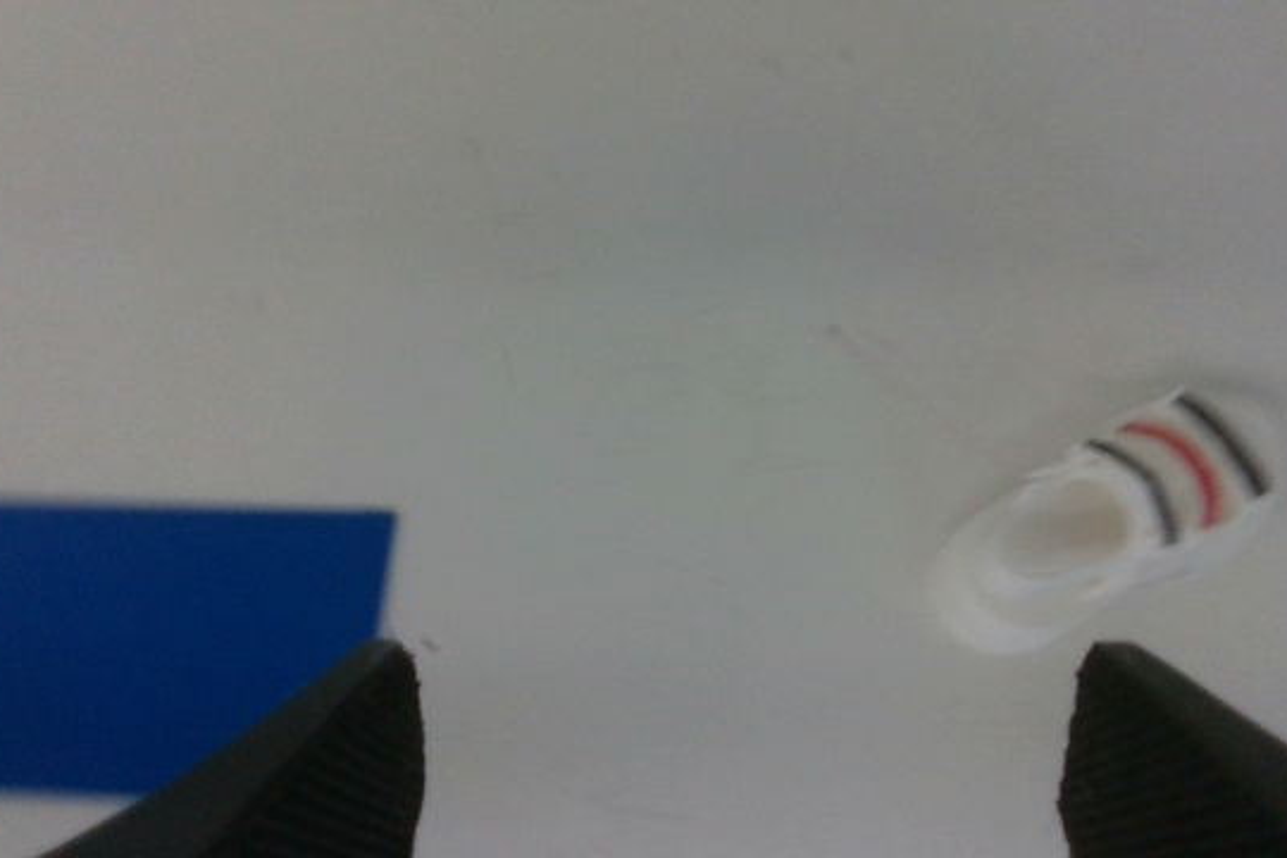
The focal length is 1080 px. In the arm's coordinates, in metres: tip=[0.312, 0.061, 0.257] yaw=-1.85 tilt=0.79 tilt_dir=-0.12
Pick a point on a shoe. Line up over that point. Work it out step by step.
Shoe: at (1111, 518)
Going straight down, the gripper lands at: (835, 851)
Offset right in the picture ≈ 0.092 m
Offset up in the picture ≈ 0.096 m
Picture right, in the arm's axes = (cos(yaw), sin(yaw)) = (cos(-1.85), sin(-1.85)) = (-0.276, -0.961)
Picture up, in the arm's axes = (-sin(yaw), cos(yaw)) = (0.961, -0.276)
Move = offset right × picture right + offset up × picture up = 0.092 × (-0.276, -0.961) + 0.096 × (0.961, -0.276) = (0.067, -0.115) m
Target = tip + move = (0.312, 0.061) + (0.067, -0.115) = (0.379, -0.054) m
Length of the move = √(0.067² + (-0.115)²) = 0.133 m
Lined up to begin with (within 0.02 m)? 0.133 ≥ 0.02, so no
